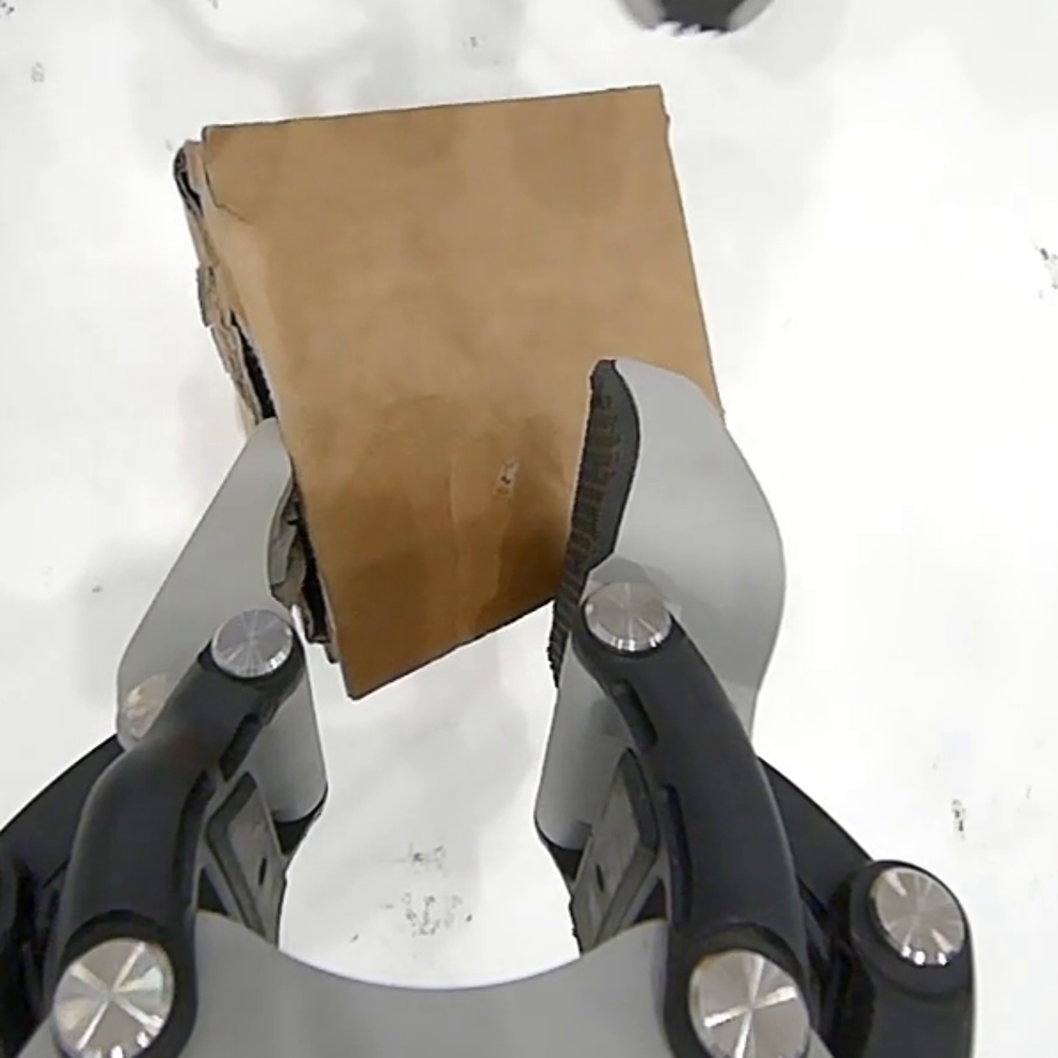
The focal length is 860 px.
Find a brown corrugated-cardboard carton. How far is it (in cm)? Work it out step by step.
Pixel: (419, 289)
Edges: (414, 109), (509, 620)
Apparent size = sqrt((509 - 414)^2 + (620 - 109)^2) = 520 px
Physical size ≈ 7.7 cm
Depth = focal length * physical size / apparent size = 860 * 7.7 / 520 = 12.7 cm
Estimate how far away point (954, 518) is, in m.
0.256
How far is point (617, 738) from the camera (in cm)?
8.0
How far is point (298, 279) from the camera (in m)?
0.114
